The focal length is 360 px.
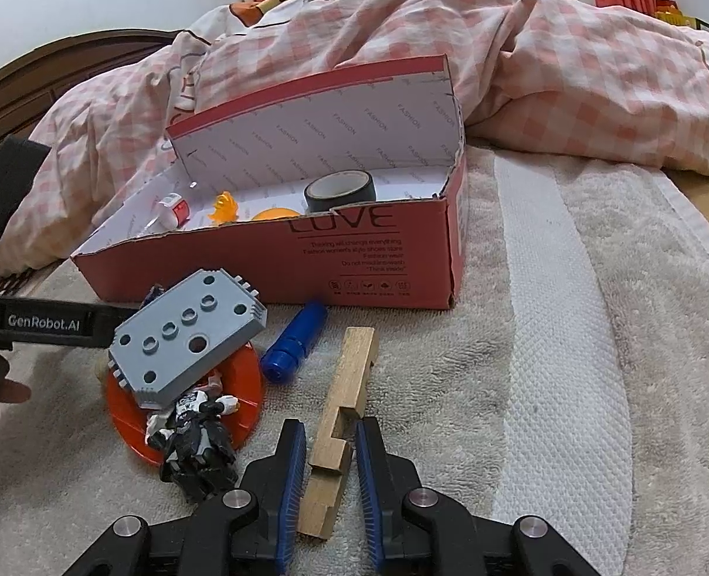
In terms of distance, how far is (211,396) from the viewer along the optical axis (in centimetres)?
12.6

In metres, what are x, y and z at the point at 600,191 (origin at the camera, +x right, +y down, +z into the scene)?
(0.168, -0.072, 0.201)

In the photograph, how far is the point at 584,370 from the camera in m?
0.113

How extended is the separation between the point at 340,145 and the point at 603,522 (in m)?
0.298

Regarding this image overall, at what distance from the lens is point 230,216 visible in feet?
0.896

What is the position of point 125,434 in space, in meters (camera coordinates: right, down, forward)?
(-0.093, 0.057, 0.116)

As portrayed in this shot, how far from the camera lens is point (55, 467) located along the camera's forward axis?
12.9 centimetres

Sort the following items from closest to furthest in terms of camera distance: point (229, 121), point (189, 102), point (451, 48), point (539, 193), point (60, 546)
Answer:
point (60, 546), point (539, 193), point (451, 48), point (229, 121), point (189, 102)

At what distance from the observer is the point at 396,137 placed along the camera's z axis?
26.8cm

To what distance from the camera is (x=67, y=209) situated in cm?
37.7

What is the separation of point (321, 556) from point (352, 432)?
1.72 inches

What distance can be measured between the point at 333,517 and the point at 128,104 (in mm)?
460

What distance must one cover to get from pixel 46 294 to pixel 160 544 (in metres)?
0.391

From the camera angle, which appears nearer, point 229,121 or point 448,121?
point 448,121

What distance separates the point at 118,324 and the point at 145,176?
0.281 metres

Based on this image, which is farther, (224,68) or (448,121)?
(224,68)

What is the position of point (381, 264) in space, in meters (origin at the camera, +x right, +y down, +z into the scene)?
(0.011, -0.010, 0.147)

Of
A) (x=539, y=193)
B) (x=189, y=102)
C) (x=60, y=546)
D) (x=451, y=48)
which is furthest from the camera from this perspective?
(x=189, y=102)

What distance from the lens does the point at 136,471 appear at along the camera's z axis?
12.2 centimetres

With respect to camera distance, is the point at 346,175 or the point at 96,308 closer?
the point at 96,308

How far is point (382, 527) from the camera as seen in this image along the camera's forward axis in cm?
6.4

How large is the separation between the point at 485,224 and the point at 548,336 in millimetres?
85

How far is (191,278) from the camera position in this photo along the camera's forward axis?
146 millimetres
